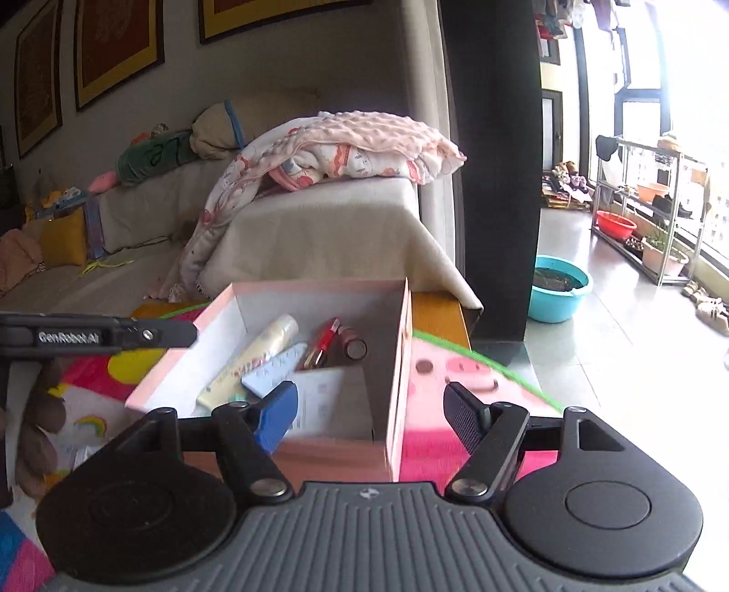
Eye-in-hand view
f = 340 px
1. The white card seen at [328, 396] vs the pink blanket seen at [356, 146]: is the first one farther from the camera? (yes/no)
no
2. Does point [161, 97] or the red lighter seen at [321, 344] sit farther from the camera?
point [161, 97]
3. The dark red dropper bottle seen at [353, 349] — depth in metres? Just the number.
0.329
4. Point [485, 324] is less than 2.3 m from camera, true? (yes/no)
yes
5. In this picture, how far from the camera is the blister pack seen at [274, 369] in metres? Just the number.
0.304
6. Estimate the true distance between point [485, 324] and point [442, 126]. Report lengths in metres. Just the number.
0.690
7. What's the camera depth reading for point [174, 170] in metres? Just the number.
1.021
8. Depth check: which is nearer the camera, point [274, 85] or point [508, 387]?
point [508, 387]
